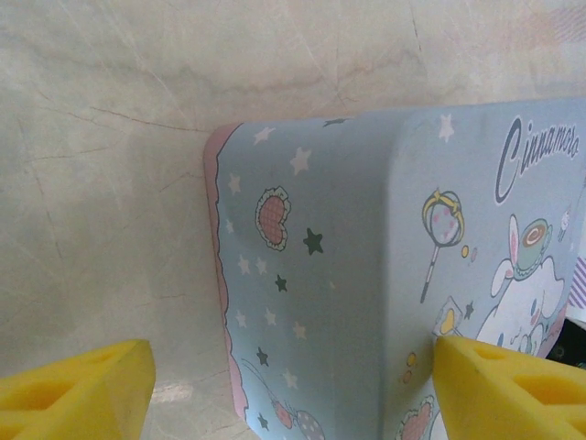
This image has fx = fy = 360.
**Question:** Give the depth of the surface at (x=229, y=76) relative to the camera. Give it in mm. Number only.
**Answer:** 121

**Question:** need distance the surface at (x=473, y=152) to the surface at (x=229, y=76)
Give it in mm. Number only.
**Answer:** 81

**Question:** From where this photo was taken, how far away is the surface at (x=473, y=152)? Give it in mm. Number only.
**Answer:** 83

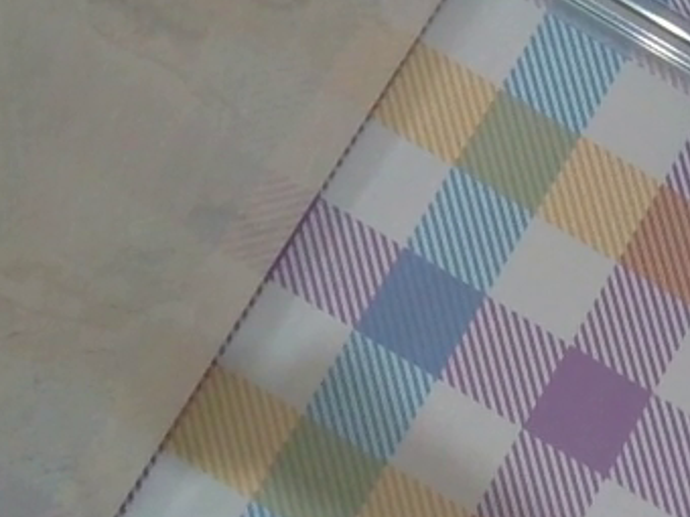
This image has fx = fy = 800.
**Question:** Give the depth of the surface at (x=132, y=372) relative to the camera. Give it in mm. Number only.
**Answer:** 496

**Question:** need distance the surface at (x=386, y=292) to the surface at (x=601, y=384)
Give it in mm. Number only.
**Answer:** 212

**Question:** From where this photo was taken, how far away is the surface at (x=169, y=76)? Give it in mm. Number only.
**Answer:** 352

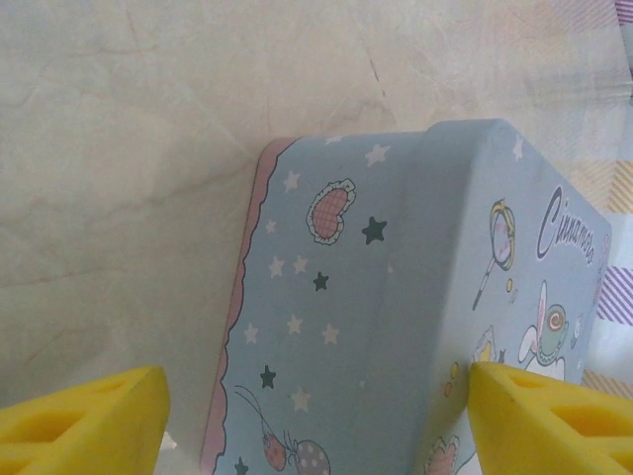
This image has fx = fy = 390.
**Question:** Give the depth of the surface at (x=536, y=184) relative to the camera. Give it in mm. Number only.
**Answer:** 102

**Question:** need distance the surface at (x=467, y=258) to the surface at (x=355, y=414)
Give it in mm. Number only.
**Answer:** 43

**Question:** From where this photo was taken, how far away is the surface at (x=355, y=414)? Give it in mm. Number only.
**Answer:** 89

